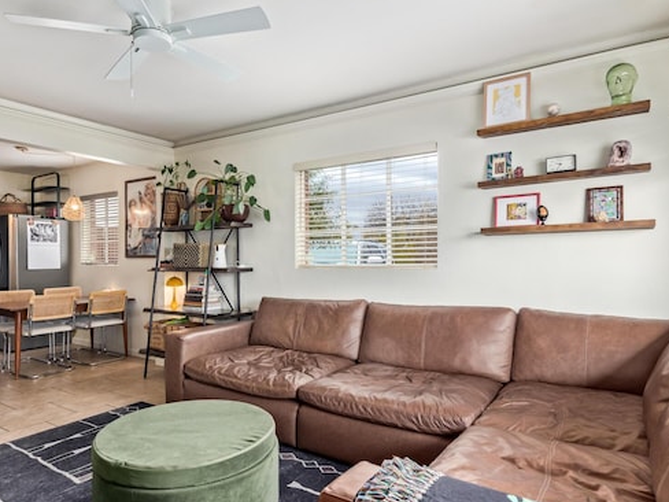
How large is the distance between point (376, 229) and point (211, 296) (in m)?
1.71

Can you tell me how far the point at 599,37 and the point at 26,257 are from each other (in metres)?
6.41

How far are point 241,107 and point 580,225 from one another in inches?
107

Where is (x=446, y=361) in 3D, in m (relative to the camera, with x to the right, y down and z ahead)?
(0.69, 0.69, 2.84)

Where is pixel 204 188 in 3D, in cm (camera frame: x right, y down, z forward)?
(-134, -64, 452)

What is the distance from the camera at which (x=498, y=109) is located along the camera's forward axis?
10.1 feet

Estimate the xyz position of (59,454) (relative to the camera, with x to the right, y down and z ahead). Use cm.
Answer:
(-163, 120, 251)

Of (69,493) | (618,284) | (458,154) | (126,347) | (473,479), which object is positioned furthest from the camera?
(126,347)

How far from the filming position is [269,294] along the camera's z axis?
415cm

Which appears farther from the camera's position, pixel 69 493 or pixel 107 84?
pixel 107 84

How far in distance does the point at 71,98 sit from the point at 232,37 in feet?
5.67

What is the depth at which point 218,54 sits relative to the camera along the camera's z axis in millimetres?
2803

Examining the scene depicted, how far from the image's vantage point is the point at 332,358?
3182 mm

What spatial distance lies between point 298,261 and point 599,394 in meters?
2.45

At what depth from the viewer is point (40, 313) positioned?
442cm

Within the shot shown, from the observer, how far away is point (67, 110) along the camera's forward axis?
372 centimetres

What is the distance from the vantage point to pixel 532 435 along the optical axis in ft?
6.19

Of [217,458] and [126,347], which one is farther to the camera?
[126,347]

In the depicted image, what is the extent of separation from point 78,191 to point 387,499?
6.38m

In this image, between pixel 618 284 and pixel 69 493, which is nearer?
pixel 69 493

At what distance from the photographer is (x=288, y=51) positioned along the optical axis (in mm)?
2775

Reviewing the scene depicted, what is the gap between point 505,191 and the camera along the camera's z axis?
10.1ft

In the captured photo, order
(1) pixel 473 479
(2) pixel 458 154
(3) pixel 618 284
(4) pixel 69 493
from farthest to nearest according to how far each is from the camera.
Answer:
(2) pixel 458 154
(3) pixel 618 284
(4) pixel 69 493
(1) pixel 473 479
